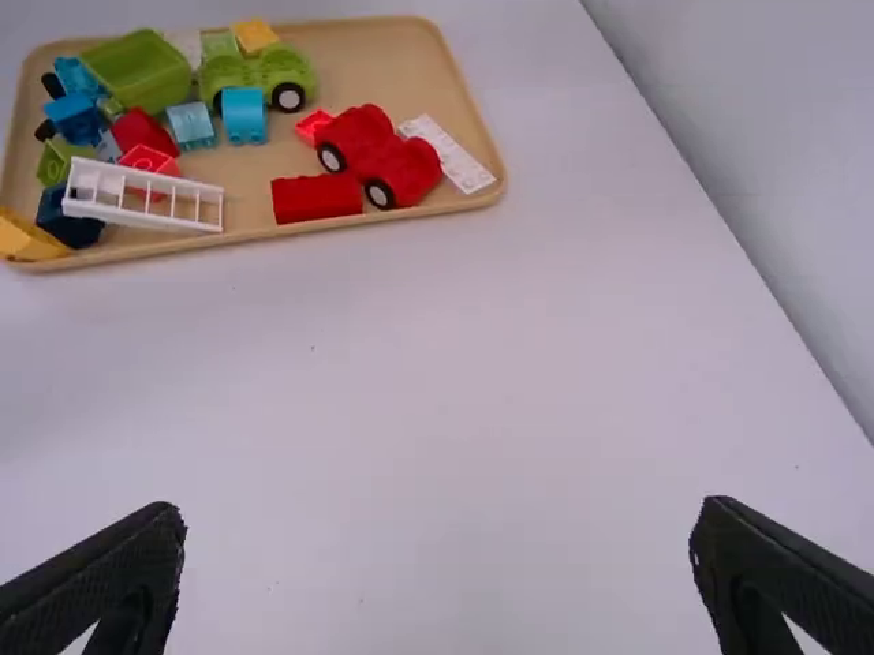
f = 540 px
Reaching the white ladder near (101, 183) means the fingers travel 9.1 inches left, 0.3 inches up and 11.7 inches forward.
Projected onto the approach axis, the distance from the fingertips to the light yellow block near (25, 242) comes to 10.1 inches.
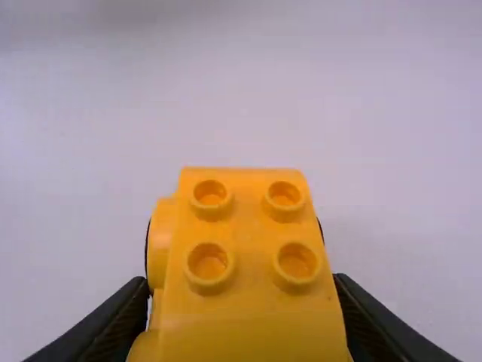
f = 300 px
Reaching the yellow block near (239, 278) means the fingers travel 0.0 inches left, 1.0 inches up and 0.8 inches back.
